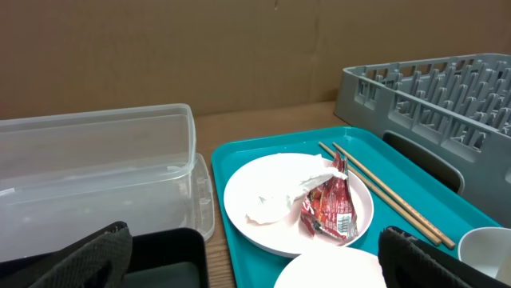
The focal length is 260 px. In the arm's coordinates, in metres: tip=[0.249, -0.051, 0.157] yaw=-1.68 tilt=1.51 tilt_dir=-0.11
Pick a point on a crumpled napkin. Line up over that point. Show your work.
Crumpled napkin: pixel (275, 199)
Spot straight below the gripper: below the picture
Error right in the picture ≈ 0.021 m
Error up in the picture ≈ 0.153 m
Picture right, in the arm's axes = (cos(yaw), sin(yaw)) = (cos(-1.68), sin(-1.68)) = (-0.109, -0.994)
Picture up, in the arm's axes = (-sin(yaw), cos(yaw)) = (0.994, -0.109)
Move = error right * picture right + error up * picture up = 0.021 * (-0.109, -0.994) + 0.153 * (0.994, -0.109) = (0.150, -0.038) m
Target = tip + move = (0.249, -0.051) + (0.150, -0.038) = (0.399, -0.089) m
Length of the move = sqrt(0.150^2 + (-0.038)^2) = 0.155 m
Already lined up (within 0.02 m)? 0.155 >= 0.02, so no
